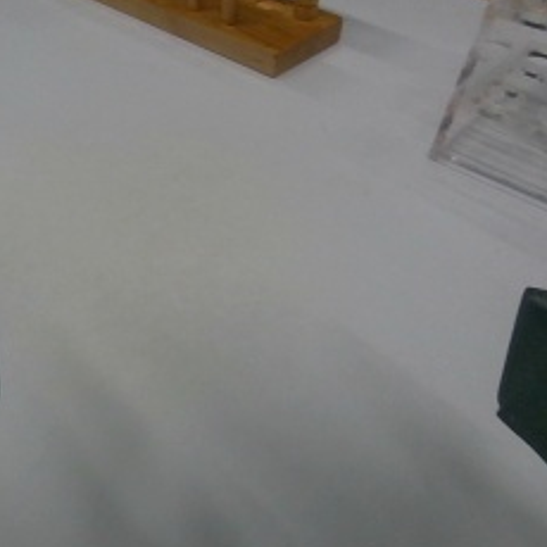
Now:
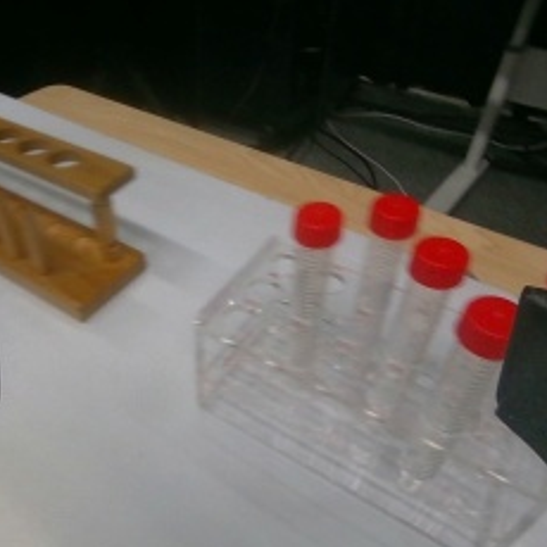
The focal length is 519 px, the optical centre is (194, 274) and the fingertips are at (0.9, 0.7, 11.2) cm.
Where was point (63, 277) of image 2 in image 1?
[251, 28]
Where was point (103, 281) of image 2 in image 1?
[300, 36]
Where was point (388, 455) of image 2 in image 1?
out of view
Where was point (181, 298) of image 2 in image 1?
[392, 69]
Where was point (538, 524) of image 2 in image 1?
out of view
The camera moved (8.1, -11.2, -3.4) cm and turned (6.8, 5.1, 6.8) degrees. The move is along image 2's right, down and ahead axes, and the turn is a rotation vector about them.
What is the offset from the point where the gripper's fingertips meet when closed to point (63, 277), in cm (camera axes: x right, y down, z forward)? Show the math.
In image 1: (251, 28)
Lens distortion: small
Without the rotation = (251, 28) rotated by (-6.8, -5.1, -6.8) degrees = (179, 98)
Shift in y = 98 - 277 = -179 px
Pixels from centre = 98 - 274 = -176 px
Depth = (focal length × move down - pixels from centre × move ahead) / shift = (519 × (-11.2) - (-176) × (-3.4)) / (-179) = (-5812.8 - 598.4) / (-179) = -6411.2 / (-179) = 35.8 cm
Right of the camera = (x - centre x) × depth / focal length = (63 - 194) × 35.8 / 519 = -9.0 cm
Down from the camera = (y - centre y) × depth / focal length = (277 - 274) × 35.8 / 519 = 0.2 cm
From the fingertips = (right, down, depth) - fingertips = (-9.0, 0.2, 35.8) - (0.9, 0.7, 11.2) = (-9.9, -0.5, 24.6) cm
Between the fingers? no
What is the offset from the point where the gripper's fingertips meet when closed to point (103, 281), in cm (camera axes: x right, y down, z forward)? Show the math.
In image 1: (300, 36)
Lens distortion: small
Without the rotation = (300, 36) rotated by (-6.8, -5.1, -6.8) degrees = (225, 102)
Shift in y = 102 - 281 = -179 px
Pixels from centre = 102 - 274 = -172 px
Depth = (focal length × move down - pixels from centre × move ahead) / shift = (519 × (-11.2) - (-172) × (-3.4)) / (-179) = (-5812.8 - 584.8) / (-179) = -6397.6 / (-179) = 35.7 cm
Right of the camera = (x - centre x) × depth / focal length = (103 - 194) × 35.7 / 519 = -6.3 cm
Down from the camera = (y - centre y) × depth / focal length = (281 - 274) × 35.7 / 519 = 0.5 cm
From the fingertips = (right, down, depth) - fingertips = (-6.3, 0.5, 35.7) - (0.9, 0.7, 11.2) = (-7.2, -0.2, 24.5) cm
Between the fingers? no
